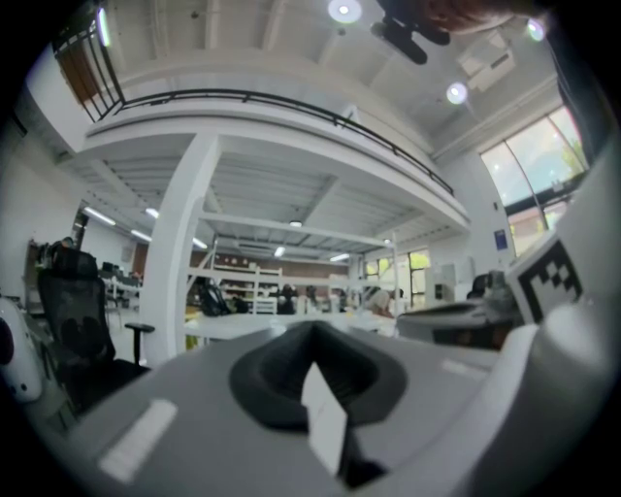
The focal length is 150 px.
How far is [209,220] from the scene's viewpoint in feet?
3.28

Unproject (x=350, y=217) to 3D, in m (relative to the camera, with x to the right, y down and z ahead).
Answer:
(0.879, -0.673, 3.118)

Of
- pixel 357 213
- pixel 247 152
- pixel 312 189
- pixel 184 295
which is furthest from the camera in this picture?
pixel 357 213

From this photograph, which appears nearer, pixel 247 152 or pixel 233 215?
pixel 247 152

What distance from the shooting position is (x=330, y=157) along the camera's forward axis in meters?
1.32

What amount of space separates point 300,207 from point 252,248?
3108mm

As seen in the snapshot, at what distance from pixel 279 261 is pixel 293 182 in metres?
4.16

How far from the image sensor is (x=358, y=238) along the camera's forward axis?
4.384 feet

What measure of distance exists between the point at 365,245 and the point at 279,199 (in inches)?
65.75

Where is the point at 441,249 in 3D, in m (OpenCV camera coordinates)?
(3.722, 0.043, 3.376)

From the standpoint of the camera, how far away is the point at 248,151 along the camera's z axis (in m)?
1.23

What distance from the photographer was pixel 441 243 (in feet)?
11.15

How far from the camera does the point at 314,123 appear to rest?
4.068 feet

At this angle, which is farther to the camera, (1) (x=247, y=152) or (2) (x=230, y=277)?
(1) (x=247, y=152)

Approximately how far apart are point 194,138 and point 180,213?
0.75m

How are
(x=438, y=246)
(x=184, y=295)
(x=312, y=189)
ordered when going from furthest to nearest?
1. (x=438, y=246)
2. (x=312, y=189)
3. (x=184, y=295)

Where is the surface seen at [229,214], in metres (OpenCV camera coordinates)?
(-1.806, -0.767, 2.966)

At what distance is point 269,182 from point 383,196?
6.201 ft

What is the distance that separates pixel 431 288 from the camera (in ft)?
10.47

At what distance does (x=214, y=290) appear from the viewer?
1238mm

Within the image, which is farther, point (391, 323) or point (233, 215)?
point (233, 215)

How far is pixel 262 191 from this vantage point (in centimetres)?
225.6

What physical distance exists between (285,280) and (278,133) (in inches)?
53.18
